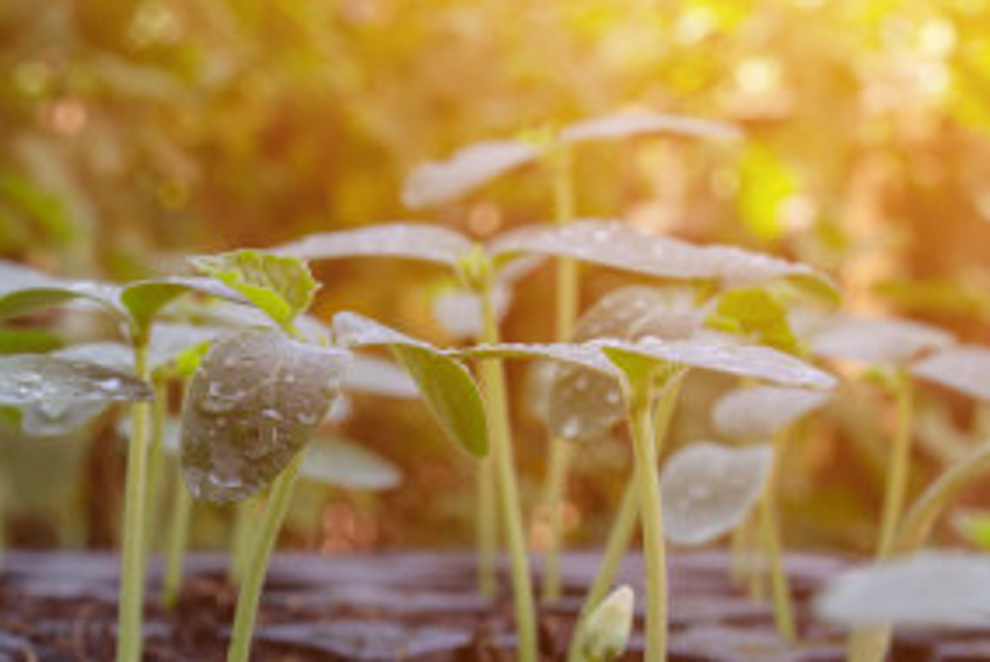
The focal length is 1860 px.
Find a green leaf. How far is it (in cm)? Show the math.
Position in the image: (652, 253)
Edges: (498, 236), (827, 281)
Apparent span = √((827 - 498)² + (281 - 236)²) = 332 px
True span ≈ 4.3 cm
Depth = focal length · true span / apparent span = 1860 · 4.3 / 332 = 24.1 cm
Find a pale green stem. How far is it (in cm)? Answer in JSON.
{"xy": [652, 611], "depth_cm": 23.0}
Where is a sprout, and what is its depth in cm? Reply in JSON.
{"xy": [641, 418], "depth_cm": 22.9}
